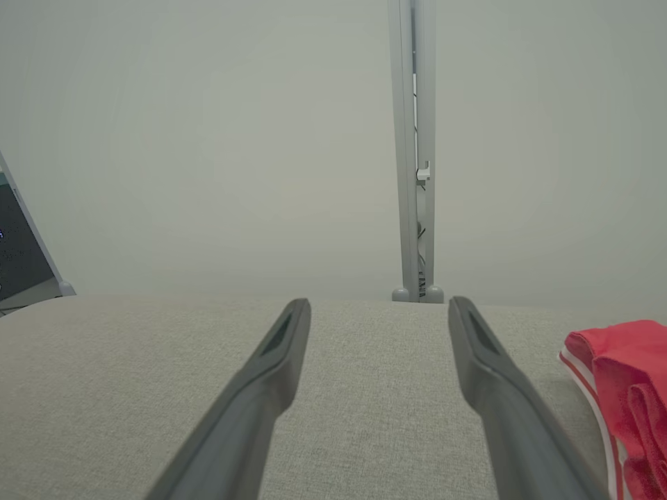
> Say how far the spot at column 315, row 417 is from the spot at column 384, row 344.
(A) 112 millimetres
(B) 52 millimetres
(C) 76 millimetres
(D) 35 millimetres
(A) 112 millimetres
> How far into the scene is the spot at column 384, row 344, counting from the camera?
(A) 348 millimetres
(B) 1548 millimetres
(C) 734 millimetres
(A) 348 millimetres
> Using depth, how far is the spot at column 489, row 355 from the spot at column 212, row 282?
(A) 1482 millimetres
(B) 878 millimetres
(B) 878 millimetres
